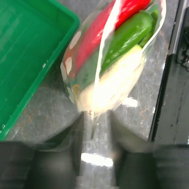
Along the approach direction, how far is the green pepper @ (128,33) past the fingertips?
Approx. 88 mm.
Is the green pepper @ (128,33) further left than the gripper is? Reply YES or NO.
NO
